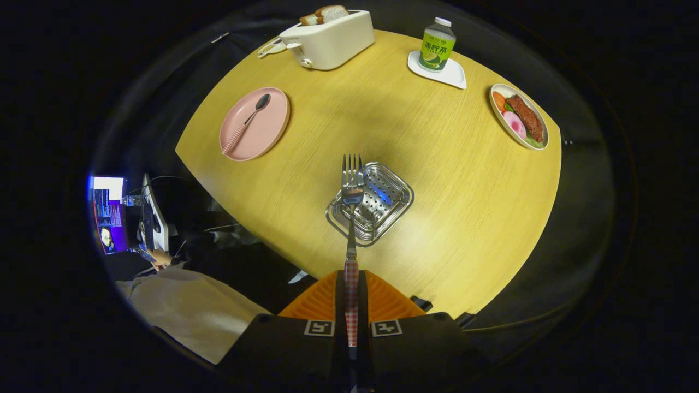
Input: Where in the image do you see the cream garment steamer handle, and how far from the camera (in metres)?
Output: no cream garment steamer handle visible
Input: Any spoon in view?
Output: yes
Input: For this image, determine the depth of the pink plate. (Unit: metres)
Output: 0.322 m
